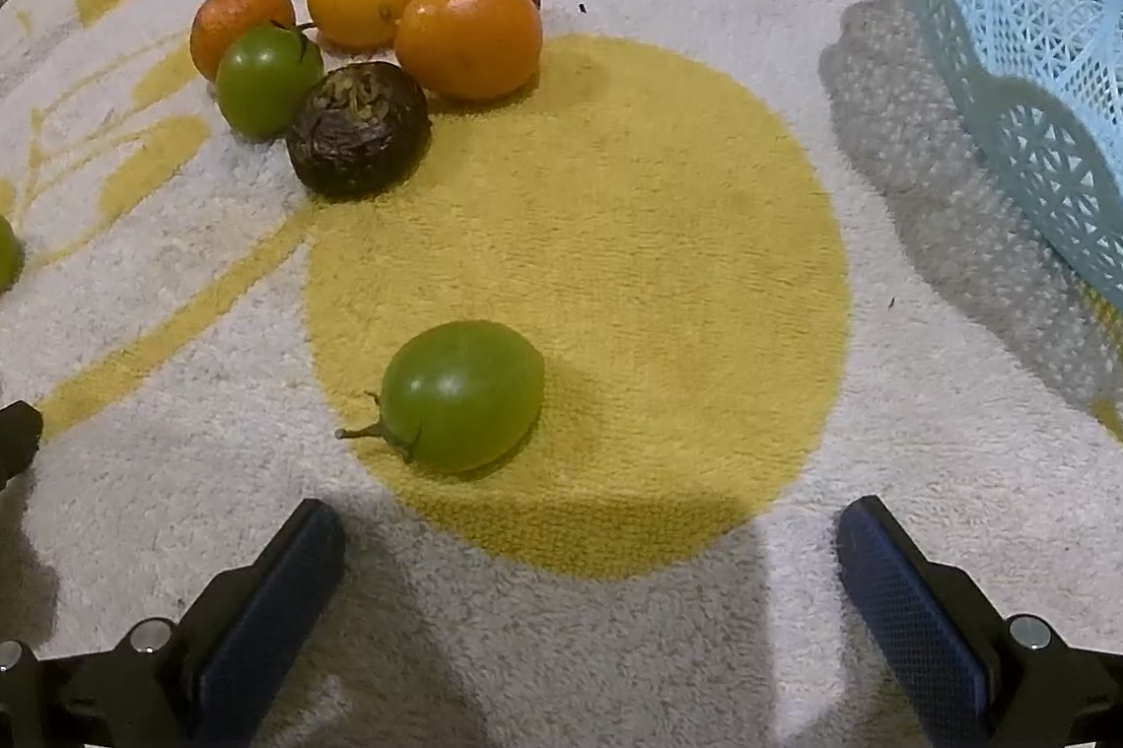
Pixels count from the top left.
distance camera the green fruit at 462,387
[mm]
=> Around 99 mm.
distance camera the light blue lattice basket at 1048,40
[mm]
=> Around 171 mm.
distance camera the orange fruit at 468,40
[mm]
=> Around 145 mm.
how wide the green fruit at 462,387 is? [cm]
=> Around 2.6 cm across.
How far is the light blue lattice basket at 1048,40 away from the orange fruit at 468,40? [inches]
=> About 8.8 in apart.
